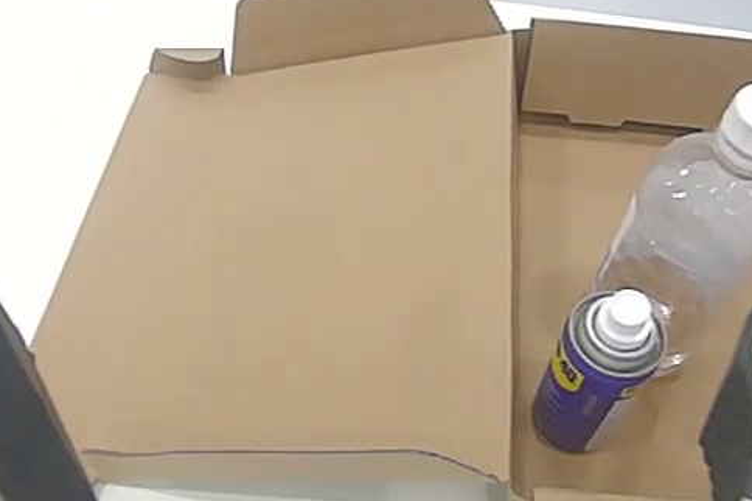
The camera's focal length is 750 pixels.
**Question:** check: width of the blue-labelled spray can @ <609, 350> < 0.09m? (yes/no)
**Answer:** yes

